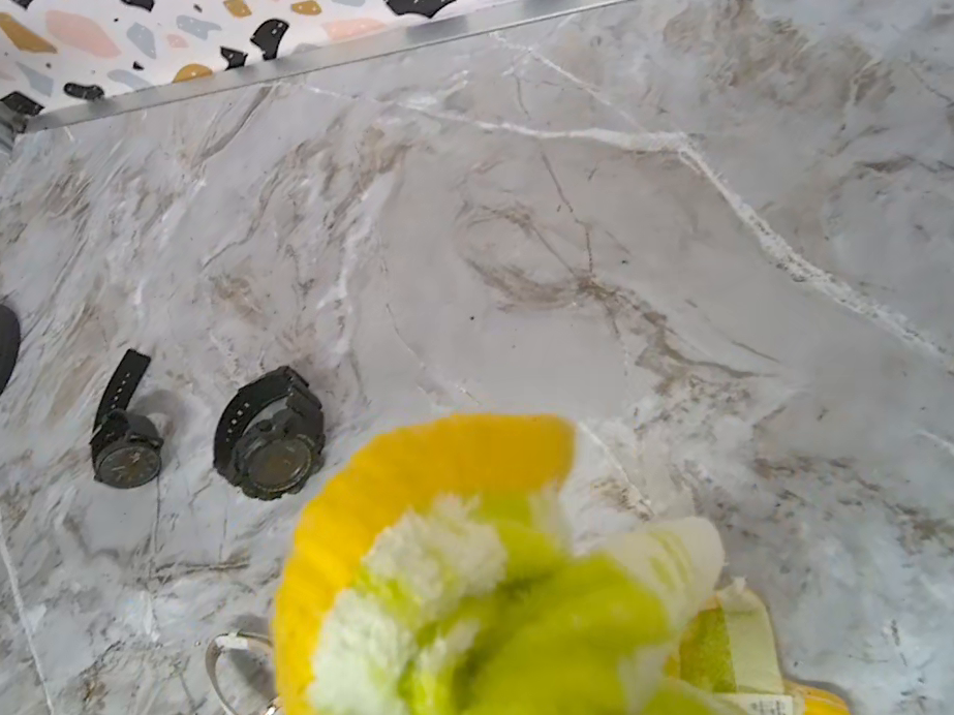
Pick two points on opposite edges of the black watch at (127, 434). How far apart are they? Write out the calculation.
Physical size ≈ 10.0 cm
Endpoints: (127, 350), (127, 488)
Size in the image = 488 - 350 = 138 px
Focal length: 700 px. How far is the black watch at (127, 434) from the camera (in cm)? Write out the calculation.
Distance from the camera = focal length × physical size / size in the image = 700 × 10.0 / 138 = 50.7 cm
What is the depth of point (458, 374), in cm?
42.5
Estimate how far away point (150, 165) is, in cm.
63.1
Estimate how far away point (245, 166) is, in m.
0.58
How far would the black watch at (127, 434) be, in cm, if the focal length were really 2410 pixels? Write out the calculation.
Distance from the camera = focal length × physical size / size in the image = 2410 × 10.0 / 138 = 174.6 cm
